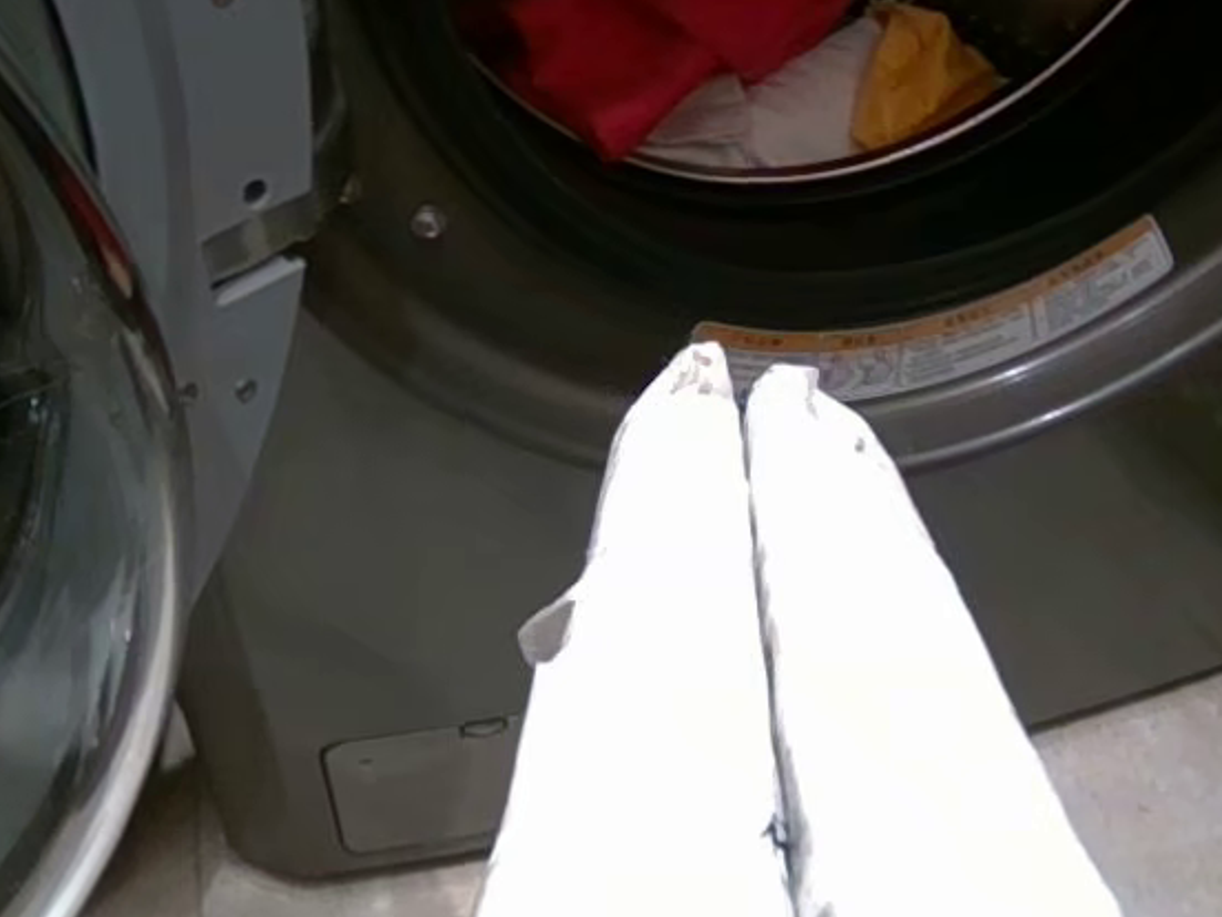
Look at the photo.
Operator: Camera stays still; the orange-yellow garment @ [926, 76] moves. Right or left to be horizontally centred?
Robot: left
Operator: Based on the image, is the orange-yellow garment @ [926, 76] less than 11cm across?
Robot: yep
